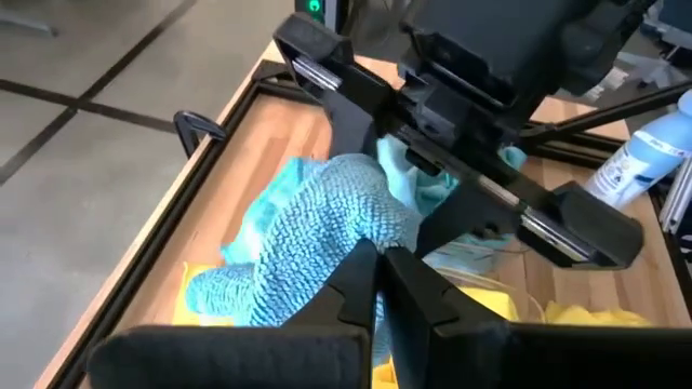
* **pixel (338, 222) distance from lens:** 11.2 cm
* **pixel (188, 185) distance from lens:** 52.6 cm
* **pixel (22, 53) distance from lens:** 203.8 cm
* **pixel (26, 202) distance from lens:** 147.6 cm
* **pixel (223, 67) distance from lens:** 209.7 cm
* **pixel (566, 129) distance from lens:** 58.0 cm
